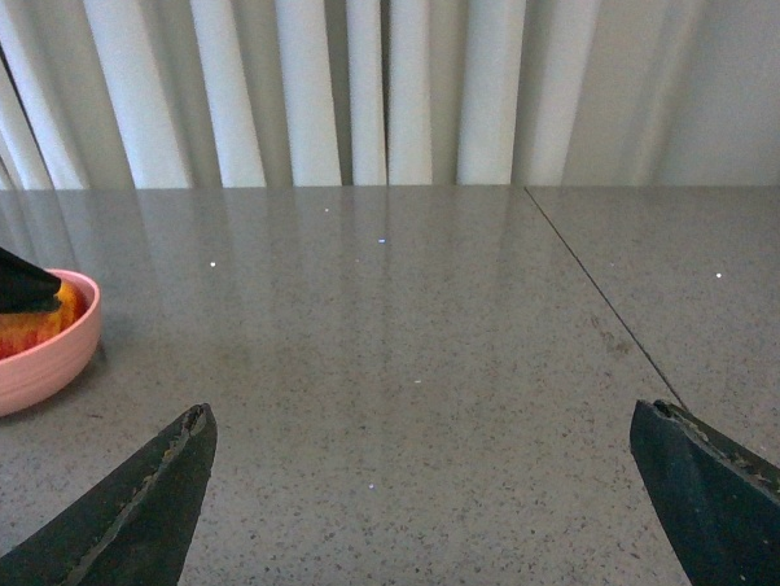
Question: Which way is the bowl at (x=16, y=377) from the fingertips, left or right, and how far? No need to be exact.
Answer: 20 centimeters left

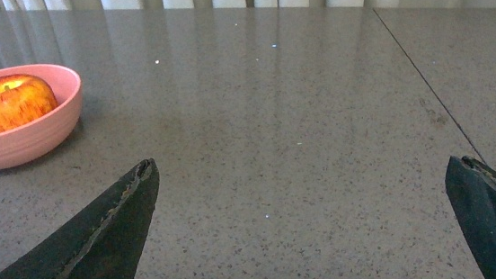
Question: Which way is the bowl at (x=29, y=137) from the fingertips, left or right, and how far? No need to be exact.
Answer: 20 centimeters left

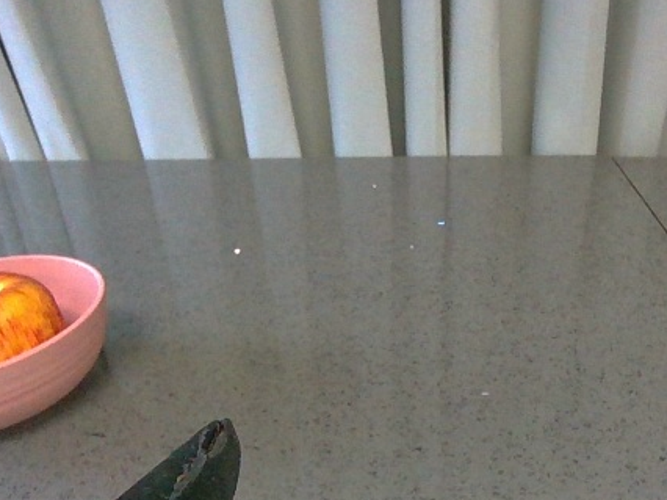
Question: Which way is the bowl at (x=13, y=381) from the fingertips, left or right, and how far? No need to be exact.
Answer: 20 centimeters left

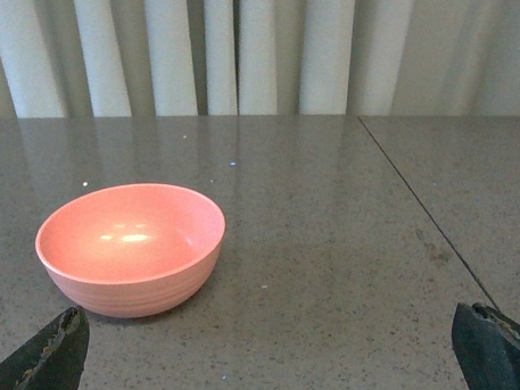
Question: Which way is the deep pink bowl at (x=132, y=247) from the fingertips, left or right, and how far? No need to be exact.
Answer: 8 centimeters left

